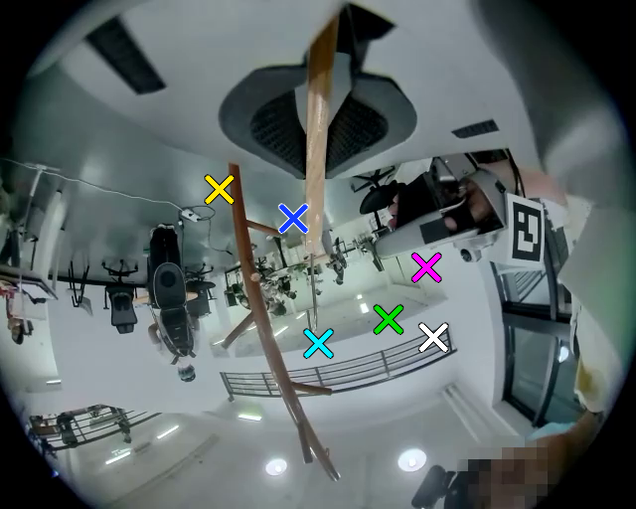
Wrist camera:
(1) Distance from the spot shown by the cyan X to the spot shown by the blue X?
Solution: 2.93 metres.
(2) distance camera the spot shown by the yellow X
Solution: 1.36 metres.
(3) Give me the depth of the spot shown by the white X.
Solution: 2.68 metres.
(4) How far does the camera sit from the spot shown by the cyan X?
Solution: 3.32 metres.
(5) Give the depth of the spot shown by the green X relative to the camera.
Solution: 3.39 metres.
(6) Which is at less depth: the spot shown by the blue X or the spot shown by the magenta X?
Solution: The spot shown by the blue X.
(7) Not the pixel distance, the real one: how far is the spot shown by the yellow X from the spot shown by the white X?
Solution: 4.76 metres.
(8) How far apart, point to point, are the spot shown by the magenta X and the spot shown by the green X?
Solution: 1.65 metres.
